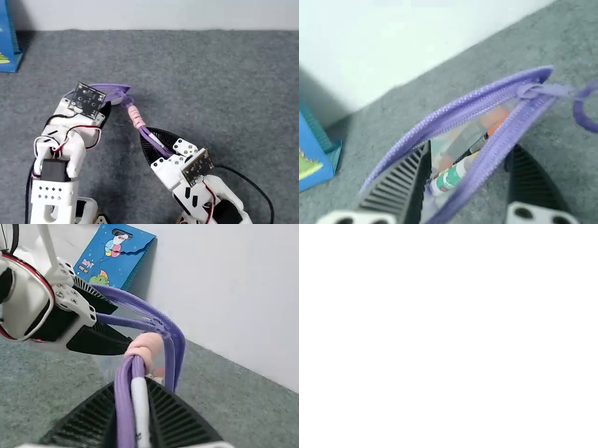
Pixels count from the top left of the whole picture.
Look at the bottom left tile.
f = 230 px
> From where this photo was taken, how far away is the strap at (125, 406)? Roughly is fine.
10 cm
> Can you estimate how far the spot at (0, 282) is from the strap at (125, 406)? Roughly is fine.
11 cm
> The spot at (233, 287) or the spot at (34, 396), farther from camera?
the spot at (233, 287)
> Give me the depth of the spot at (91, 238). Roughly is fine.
71 cm
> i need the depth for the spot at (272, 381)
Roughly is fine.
48 cm
